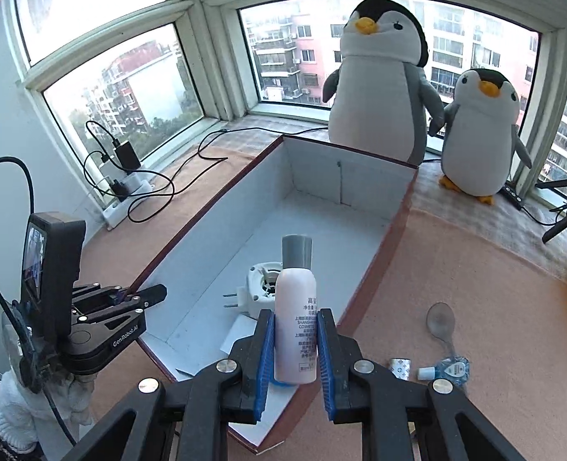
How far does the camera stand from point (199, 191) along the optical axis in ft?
1.542

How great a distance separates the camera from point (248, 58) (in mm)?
567

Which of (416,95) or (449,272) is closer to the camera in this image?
(449,272)

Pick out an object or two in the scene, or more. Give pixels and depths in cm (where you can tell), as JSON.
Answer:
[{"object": "spoon", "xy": [442, 322], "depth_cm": 23.2}, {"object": "grey cap", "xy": [297, 252], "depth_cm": 12.3}, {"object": "open box", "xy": [394, 215]}, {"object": "small clear-blue bottle", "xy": [451, 370]}]

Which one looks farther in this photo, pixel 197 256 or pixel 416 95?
pixel 416 95

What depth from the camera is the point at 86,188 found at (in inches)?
16.73

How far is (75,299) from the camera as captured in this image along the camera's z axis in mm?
177

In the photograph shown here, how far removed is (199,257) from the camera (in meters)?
0.292

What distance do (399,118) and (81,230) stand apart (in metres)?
0.412

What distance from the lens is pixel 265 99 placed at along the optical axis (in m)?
0.662

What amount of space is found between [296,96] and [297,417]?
0.657 m

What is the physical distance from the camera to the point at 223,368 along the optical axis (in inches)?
2.94

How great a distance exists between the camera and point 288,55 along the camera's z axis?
517 millimetres

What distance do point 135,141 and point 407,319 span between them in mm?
661

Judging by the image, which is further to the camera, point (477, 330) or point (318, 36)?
point (318, 36)

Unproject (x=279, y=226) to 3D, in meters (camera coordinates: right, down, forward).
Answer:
(-0.006, -0.006, 0.370)

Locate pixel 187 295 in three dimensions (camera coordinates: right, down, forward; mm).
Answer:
(-118, 77, 293)

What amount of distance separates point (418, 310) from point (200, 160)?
515 millimetres
